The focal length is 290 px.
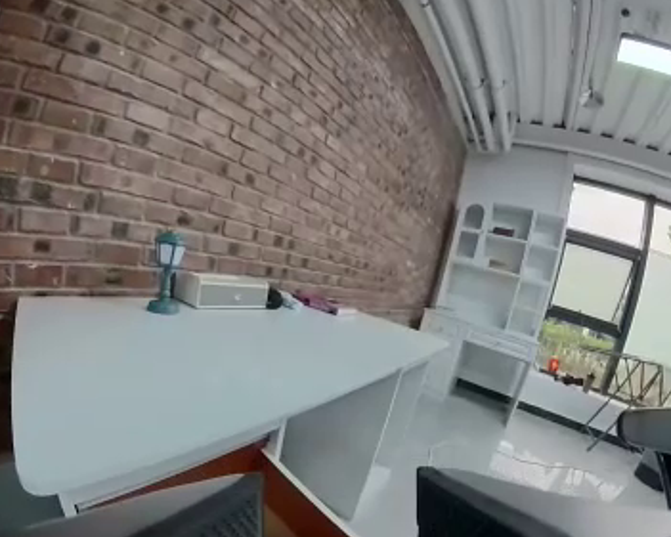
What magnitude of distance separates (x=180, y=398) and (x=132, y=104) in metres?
0.706

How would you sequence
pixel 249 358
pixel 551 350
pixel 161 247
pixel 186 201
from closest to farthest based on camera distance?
pixel 249 358
pixel 161 247
pixel 186 201
pixel 551 350

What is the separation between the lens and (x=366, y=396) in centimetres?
87.1

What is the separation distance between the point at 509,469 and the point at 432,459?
0.558 metres

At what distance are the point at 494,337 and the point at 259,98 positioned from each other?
2.239m

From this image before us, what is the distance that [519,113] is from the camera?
8.681 feet

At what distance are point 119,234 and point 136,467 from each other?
2.099 ft

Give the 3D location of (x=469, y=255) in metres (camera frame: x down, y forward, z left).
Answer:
(-0.167, 2.732, -1.307)

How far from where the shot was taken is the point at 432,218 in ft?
8.181

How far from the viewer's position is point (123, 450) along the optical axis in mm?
175

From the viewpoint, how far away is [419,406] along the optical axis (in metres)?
2.072

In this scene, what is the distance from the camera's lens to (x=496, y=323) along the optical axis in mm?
2541

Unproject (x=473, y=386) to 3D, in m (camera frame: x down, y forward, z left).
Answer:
(1.200, 2.678, -1.466)

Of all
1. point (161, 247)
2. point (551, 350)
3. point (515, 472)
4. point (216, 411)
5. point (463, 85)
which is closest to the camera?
point (216, 411)

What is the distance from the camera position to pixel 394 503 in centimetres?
96.0

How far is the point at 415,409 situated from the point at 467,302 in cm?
127.3

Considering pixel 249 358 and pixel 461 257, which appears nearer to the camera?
pixel 249 358

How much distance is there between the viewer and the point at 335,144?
1250 millimetres

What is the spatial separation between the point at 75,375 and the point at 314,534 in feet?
1.334

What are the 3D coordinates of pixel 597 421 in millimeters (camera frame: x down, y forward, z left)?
(1395, 2031, -2694)

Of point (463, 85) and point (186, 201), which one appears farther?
point (463, 85)

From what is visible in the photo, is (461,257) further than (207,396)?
Yes

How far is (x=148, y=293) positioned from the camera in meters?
0.707
